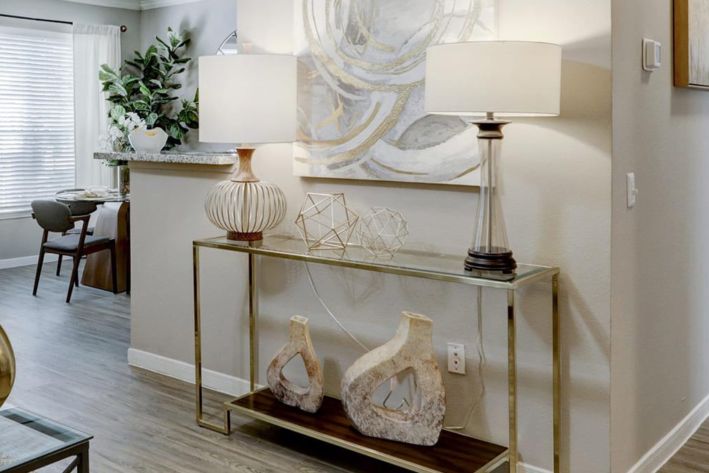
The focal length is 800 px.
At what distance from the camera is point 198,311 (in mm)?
3481

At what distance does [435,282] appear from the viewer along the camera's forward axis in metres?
3.25

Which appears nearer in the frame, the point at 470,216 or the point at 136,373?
the point at 470,216

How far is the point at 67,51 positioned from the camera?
23.6ft

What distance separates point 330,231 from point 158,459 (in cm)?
113

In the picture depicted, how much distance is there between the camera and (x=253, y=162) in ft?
12.3

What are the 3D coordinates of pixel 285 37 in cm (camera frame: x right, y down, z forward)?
(-30, -88, 349)

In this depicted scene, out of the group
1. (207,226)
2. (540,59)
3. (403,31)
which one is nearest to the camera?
(540,59)

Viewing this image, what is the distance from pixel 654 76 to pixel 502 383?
4.15 ft

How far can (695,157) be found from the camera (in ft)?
12.3

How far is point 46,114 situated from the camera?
23.2ft

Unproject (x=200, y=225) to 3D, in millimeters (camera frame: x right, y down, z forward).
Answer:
(-760, -54, 3920)

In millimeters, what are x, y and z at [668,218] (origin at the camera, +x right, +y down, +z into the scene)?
(1151, -96, 3446)

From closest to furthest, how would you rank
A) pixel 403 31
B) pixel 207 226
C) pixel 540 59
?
pixel 540 59 < pixel 403 31 < pixel 207 226

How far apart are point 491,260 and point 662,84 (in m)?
1.10

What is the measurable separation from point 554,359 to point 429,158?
0.80 m

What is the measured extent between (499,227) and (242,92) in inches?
42.8

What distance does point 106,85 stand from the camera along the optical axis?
734 centimetres

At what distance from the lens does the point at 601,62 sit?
287 centimetres

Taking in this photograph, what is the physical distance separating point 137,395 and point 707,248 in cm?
262

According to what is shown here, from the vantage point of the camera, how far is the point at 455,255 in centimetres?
317

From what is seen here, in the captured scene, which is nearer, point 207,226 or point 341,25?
point 341,25

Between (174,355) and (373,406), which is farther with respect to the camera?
(174,355)
